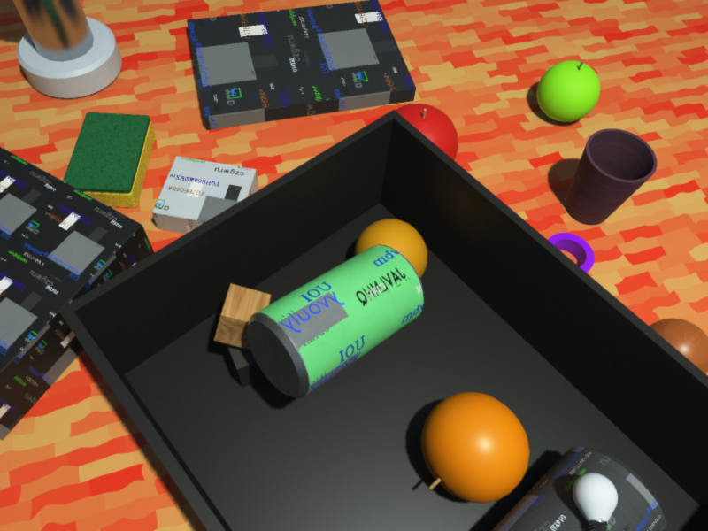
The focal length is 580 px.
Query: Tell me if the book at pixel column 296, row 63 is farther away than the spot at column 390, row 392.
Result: yep
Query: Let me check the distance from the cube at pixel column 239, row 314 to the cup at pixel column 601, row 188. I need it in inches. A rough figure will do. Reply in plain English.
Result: Estimated: 14 inches.
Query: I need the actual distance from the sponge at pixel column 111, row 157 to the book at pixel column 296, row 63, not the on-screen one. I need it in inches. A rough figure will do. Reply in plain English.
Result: Around 9 inches.
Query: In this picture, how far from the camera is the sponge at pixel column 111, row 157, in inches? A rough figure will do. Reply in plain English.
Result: Estimated at 22 inches.
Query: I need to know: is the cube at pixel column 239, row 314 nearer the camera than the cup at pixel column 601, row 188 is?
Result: yep
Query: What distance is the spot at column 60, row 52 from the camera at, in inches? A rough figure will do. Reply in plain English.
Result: Looks like 24 inches.
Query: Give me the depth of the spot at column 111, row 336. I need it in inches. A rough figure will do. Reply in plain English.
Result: I'd say 17 inches.
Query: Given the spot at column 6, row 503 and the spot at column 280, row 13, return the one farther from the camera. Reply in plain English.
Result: The spot at column 280, row 13 lies farther out.
